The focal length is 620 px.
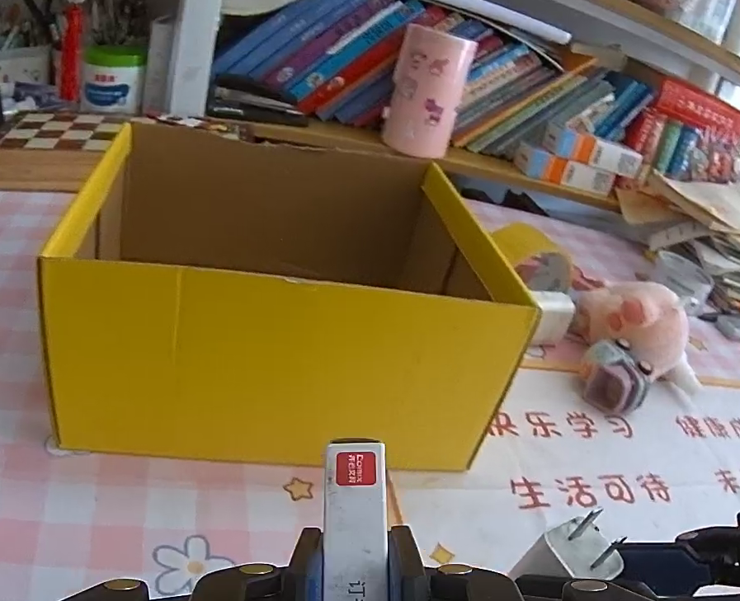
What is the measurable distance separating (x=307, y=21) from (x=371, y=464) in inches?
28.37

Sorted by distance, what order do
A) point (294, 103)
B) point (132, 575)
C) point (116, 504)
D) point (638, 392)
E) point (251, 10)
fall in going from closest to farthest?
1. point (132, 575)
2. point (116, 504)
3. point (638, 392)
4. point (251, 10)
5. point (294, 103)

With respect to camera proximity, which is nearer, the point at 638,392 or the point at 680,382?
the point at 638,392

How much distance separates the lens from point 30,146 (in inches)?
20.61

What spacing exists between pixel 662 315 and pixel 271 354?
33.3cm

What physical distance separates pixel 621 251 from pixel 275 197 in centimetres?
53.7

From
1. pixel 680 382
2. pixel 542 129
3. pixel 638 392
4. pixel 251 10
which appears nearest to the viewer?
pixel 638 392

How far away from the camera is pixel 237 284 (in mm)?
260

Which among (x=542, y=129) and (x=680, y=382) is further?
(x=542, y=129)

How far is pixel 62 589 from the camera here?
0.734ft

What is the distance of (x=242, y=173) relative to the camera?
0.445 metres

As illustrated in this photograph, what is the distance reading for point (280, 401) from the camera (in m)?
0.299

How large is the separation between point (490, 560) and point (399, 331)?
132 millimetres

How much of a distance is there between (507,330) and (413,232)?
20.1 cm

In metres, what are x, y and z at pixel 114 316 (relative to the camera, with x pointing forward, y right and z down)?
(0.256, -0.113, 0.005)

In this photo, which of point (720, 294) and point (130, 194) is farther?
point (720, 294)

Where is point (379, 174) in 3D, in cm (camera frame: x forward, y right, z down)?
(46.4, 0.8, -9.7)

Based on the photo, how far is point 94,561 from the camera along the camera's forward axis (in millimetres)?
241

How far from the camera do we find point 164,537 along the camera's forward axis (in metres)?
0.265

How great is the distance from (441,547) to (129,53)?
698 mm

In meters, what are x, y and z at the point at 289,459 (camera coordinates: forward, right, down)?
(0.323, -0.043, 0.085)

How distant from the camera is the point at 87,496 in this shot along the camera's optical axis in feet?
0.890

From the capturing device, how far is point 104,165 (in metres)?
0.342
